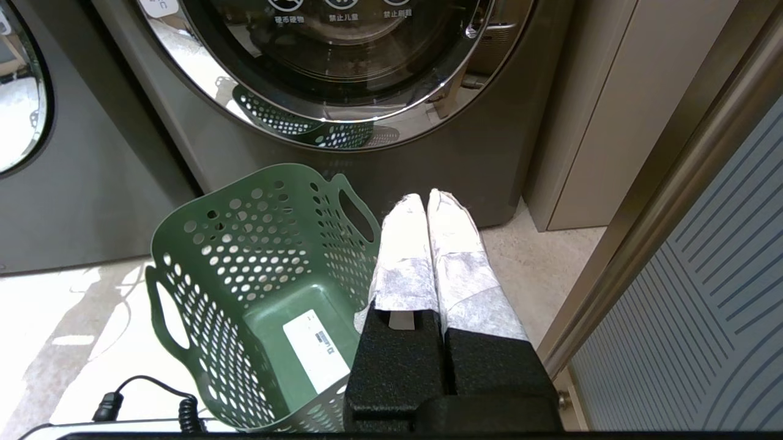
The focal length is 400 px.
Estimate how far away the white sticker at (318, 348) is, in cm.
71.6
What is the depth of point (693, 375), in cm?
34.4
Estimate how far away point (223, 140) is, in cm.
66.5
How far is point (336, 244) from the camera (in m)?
0.699
